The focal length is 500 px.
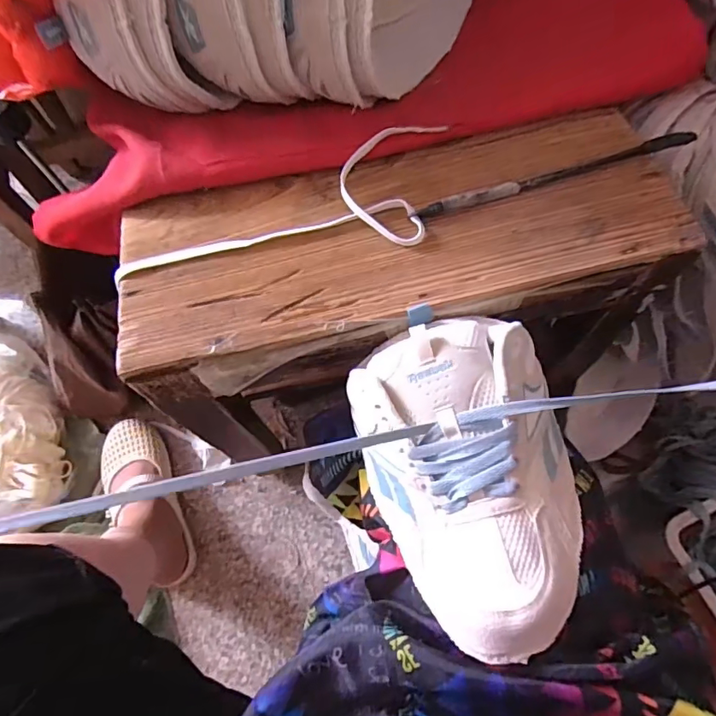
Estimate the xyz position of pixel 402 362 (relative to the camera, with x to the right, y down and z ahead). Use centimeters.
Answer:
(3.0, 0.3, 33.5)

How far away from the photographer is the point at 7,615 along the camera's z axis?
0.29 m

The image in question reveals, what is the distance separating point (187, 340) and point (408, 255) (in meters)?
0.17

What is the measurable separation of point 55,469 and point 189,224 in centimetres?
54.0

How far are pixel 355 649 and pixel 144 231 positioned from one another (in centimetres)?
33.3

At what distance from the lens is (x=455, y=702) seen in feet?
1.02

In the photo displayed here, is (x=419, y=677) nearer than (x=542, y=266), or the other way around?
(x=419, y=677)

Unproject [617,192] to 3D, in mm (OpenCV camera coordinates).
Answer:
(201, -128, 387)

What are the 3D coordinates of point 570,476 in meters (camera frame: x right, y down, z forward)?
(0.143, 0.080, 0.336)

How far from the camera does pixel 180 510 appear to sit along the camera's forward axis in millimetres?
749

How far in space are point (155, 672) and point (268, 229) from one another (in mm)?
328

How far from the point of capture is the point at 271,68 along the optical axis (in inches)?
14.06

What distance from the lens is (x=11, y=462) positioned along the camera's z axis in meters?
0.71

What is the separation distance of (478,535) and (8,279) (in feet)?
3.33

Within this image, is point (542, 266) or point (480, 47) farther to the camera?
point (480, 47)

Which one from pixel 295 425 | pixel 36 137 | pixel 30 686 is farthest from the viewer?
pixel 36 137

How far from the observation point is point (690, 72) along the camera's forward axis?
1.306ft

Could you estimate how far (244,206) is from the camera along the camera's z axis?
0.40 meters

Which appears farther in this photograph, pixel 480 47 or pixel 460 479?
pixel 480 47

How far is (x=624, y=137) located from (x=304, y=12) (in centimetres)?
26.0

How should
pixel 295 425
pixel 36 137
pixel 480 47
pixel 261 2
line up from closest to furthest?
pixel 261 2 < pixel 480 47 < pixel 295 425 < pixel 36 137

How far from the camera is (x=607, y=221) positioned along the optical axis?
14.87 inches

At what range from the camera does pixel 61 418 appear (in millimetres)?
793
